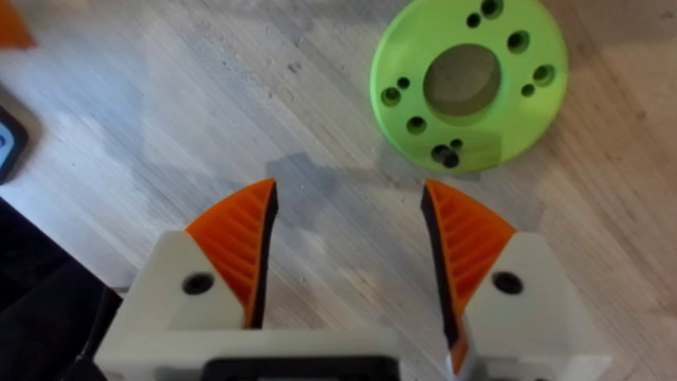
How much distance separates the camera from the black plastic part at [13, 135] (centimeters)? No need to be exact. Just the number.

26

